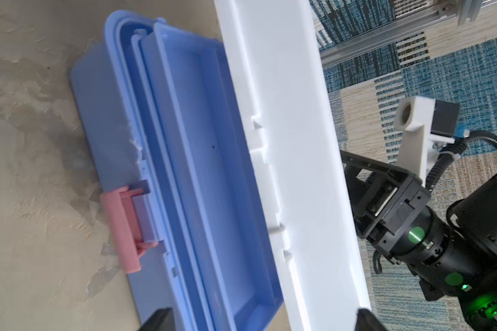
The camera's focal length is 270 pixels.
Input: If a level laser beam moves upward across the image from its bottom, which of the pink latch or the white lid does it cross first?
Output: the pink latch
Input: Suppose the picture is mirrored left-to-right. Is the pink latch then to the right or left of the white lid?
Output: right
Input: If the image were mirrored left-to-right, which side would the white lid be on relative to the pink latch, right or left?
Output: left
